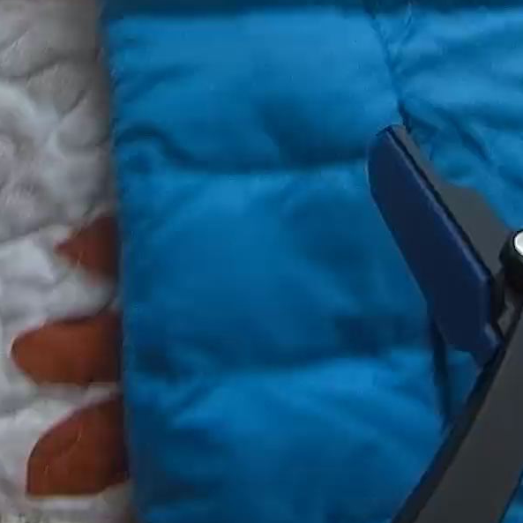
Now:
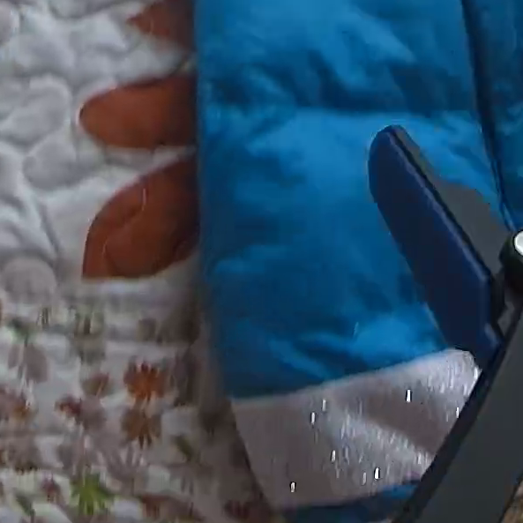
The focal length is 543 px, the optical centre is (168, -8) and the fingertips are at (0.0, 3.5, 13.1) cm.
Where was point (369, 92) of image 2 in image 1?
[308, 347]
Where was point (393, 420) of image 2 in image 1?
out of view
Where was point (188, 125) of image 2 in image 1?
[120, 363]
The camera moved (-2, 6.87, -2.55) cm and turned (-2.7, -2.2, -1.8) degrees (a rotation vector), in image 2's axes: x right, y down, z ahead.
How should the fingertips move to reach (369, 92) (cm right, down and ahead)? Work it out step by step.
In image 1: (308, 347)
Lens distortion: too large to triangulate
Estimated depth ≈ 15.9 cm
Right of the camera ≈ 6.2 cm
Down from the camera ≈ 3.1 cm
Offset = (right, down, depth) − fingertips = (6.2, 3.1, 15.9) − (0.0, 3.5, 13.1) = (6.2, -0.4, 2.8) cm
Is that point where the fingertips would close? no
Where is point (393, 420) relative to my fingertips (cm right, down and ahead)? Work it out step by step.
In image 1: out of view, so can't triangulate
Estimated depth ≈ 9.5 cm
Right of the camera ≈ 5.6 cm
Down from the camera ≈ 10.7 cm
Offset = (right, down, depth) − fingertips = (5.6, 10.7, 9.5) − (0.0, 3.5, 13.1) = (5.6, 7.2, -3.6) cm
Is that point where the fingertips would close? no
